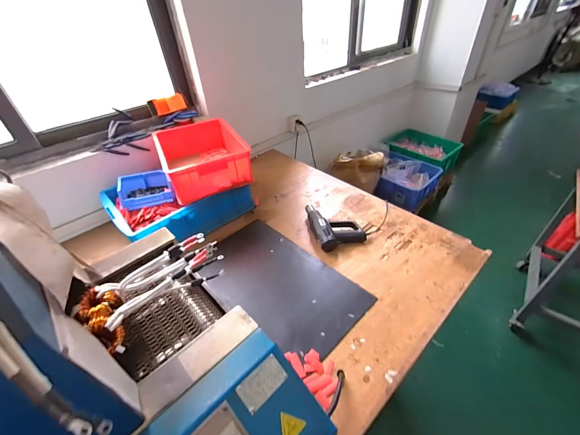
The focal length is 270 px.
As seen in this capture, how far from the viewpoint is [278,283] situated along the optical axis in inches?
35.89

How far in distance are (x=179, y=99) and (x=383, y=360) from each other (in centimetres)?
130.9

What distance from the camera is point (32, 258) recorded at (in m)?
0.342

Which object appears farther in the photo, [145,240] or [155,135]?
[155,135]

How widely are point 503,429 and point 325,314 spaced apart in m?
1.357

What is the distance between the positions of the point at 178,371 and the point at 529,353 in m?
1.658

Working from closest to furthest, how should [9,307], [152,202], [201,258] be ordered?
1. [9,307]
2. [201,258]
3. [152,202]

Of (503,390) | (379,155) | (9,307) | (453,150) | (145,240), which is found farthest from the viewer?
(453,150)

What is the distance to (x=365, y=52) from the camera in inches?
75.36

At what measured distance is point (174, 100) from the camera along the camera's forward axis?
4.064 ft

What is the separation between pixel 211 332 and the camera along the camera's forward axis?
529 mm

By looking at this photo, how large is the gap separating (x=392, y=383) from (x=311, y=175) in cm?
97.5

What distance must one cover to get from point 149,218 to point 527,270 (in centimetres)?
198.6

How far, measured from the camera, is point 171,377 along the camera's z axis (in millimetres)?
469

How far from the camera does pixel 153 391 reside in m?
0.453

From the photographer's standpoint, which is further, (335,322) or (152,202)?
(152,202)

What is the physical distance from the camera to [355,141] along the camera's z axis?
96.90 inches

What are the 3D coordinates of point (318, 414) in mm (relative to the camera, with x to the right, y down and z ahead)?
(50, 349, 478)

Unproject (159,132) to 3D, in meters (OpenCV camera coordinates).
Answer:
(-0.539, -0.352, 1.118)

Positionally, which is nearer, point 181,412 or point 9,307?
point 9,307

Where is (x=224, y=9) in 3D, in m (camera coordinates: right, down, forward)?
(-0.306, -0.976, 1.267)

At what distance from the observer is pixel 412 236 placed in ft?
3.327

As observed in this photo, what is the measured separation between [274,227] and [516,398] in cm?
142.3
